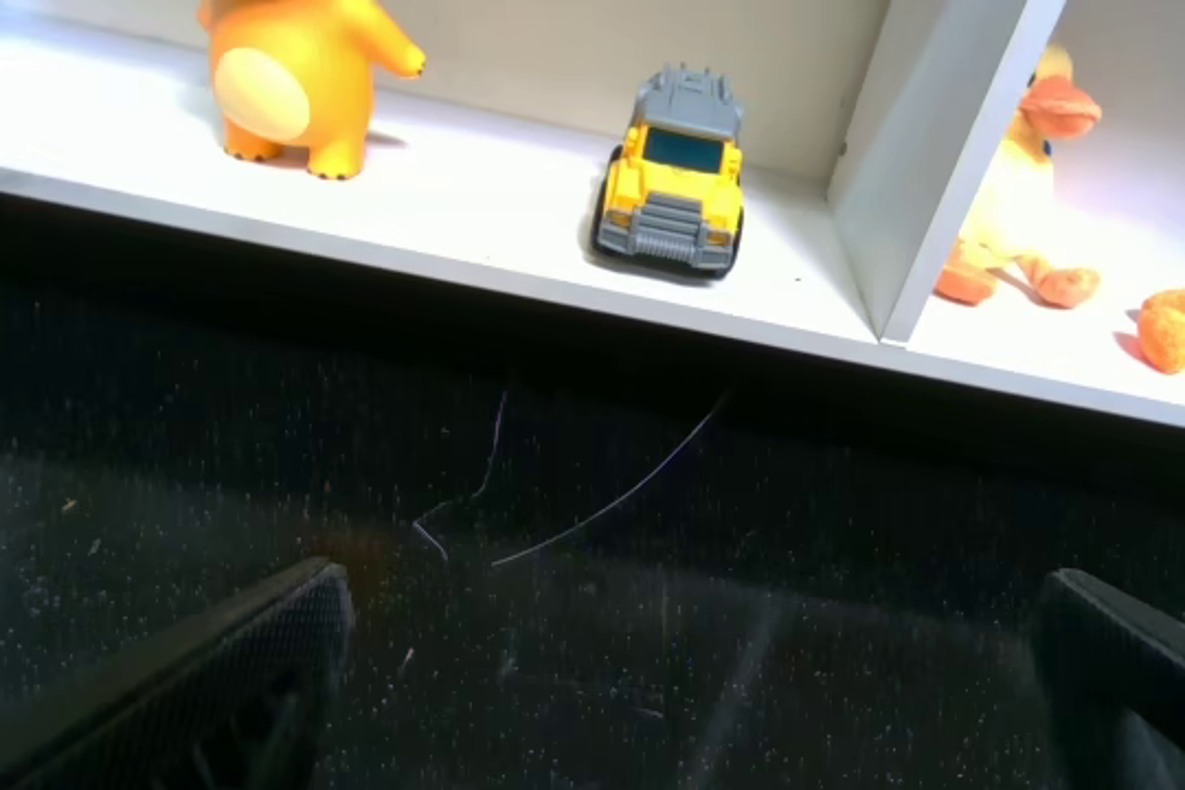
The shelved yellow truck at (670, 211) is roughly 5.3 centimetres across.
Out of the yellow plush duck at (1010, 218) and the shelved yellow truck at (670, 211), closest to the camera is the shelved yellow truck.
